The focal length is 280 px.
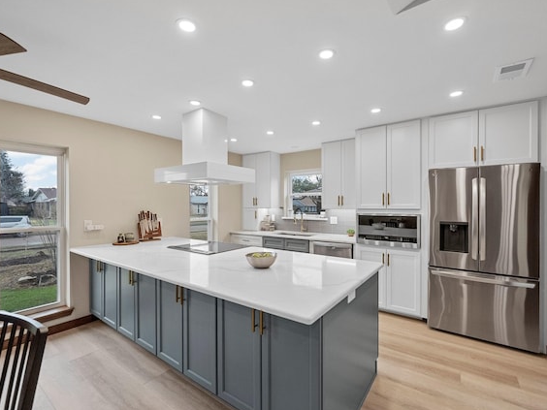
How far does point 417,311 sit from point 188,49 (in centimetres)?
354

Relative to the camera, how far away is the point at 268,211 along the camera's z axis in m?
5.55

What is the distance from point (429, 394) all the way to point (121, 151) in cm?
415

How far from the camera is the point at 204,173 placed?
2599mm

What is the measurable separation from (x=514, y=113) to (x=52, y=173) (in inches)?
196

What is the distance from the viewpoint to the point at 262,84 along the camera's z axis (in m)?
2.37

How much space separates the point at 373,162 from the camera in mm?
3556

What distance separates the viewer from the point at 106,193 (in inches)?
139

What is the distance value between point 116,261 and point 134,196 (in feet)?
4.70

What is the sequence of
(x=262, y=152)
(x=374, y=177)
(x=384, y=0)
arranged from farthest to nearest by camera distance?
(x=262, y=152), (x=374, y=177), (x=384, y=0)

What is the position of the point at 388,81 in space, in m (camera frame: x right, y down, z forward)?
(0.97, -1.03, 2.26)

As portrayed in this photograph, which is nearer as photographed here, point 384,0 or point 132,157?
point 384,0

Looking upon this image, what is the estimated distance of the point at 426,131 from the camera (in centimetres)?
316

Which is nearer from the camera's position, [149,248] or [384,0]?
[384,0]

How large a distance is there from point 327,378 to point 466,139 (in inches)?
111

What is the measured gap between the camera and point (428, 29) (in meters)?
1.56

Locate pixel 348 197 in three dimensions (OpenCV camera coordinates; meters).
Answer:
(1.15, -0.12, 4.12)

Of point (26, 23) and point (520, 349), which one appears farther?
point (520, 349)

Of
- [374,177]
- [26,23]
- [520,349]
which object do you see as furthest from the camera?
[374,177]

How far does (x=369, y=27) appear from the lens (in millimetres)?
1565

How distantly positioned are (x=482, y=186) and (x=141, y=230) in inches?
162

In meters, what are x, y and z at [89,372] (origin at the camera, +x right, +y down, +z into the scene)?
(-1.55, 1.42, 2.40)

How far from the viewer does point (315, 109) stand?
2.94m
